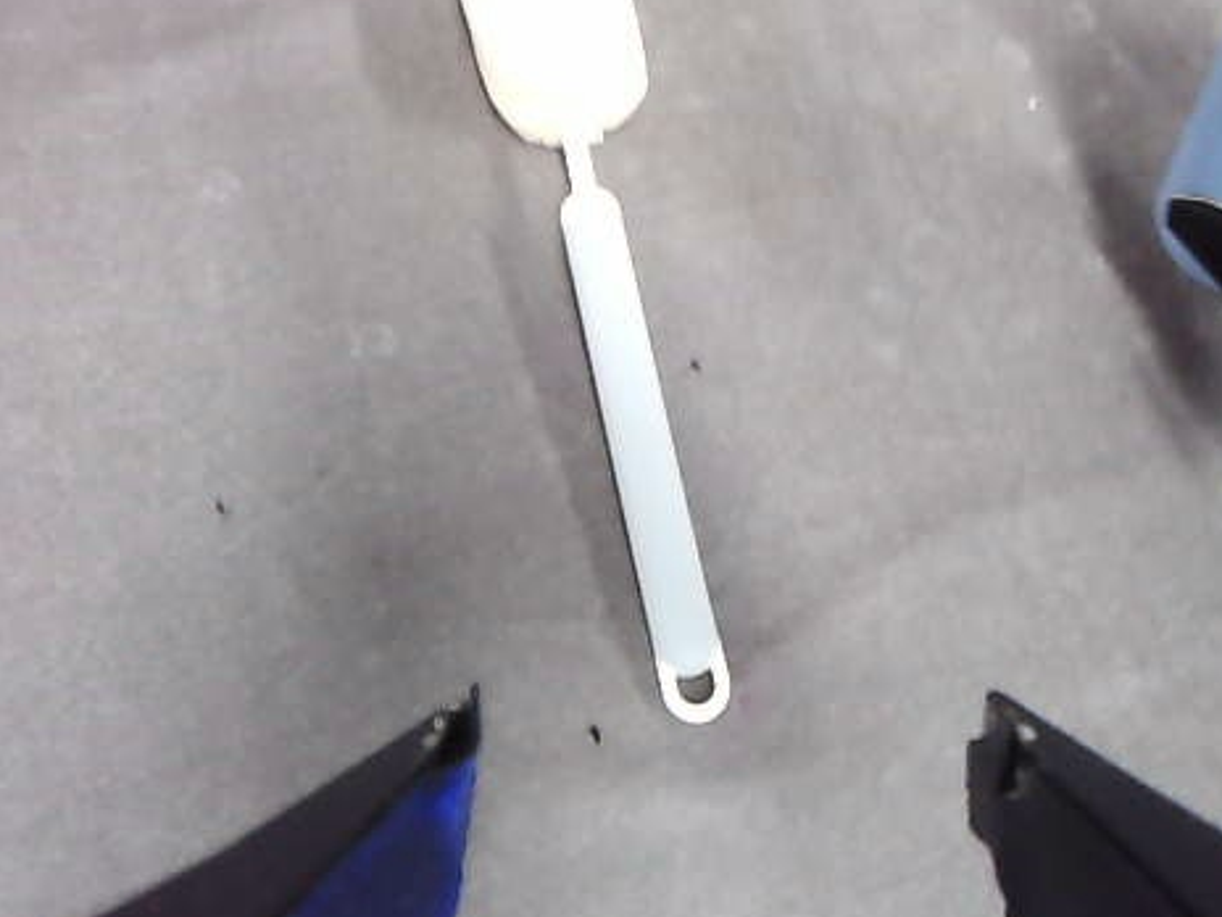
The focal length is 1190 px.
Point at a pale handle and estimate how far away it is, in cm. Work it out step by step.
Position in the image: (593, 230)
Opposite edges: (588, 188), (702, 719)
Size in the image = sqrt((702 - 588)^2 + (719 - 188)^2) = 543 px
Real size ≈ 16.6 cm
Depth = focal length * real size / size in the image = 1190 * 16.6 / 543 = 36.4 cm
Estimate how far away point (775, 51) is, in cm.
44.1
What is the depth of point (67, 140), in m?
0.381
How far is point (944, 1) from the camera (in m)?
0.464
